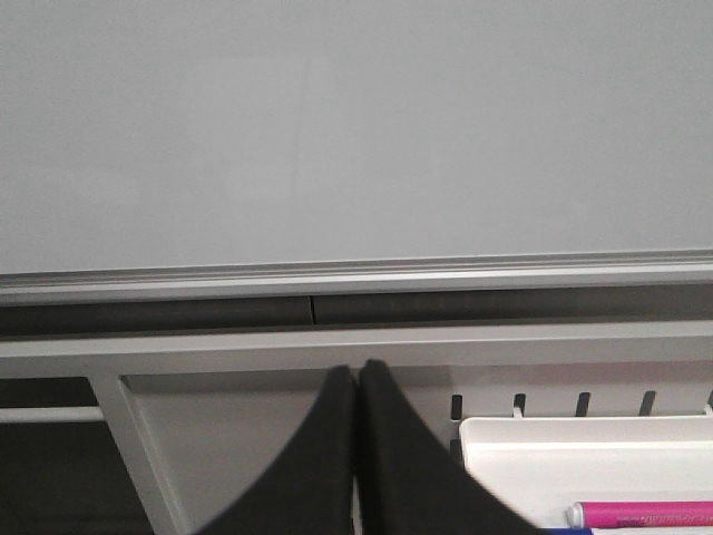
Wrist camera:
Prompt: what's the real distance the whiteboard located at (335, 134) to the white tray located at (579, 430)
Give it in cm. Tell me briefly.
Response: Around 25.3cm, point to point.

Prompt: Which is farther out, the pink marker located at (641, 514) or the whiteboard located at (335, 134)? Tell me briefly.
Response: The farther one is the pink marker.

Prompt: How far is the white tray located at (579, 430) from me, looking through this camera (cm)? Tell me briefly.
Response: Depth: 36.1cm.

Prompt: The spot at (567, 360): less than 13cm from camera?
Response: No.

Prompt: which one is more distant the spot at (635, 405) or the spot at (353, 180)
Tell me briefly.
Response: It's the spot at (635, 405).

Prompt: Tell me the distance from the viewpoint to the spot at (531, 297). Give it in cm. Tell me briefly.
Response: It's about 31.6cm away.

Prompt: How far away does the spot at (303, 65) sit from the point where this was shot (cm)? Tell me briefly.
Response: That's 24.8cm.

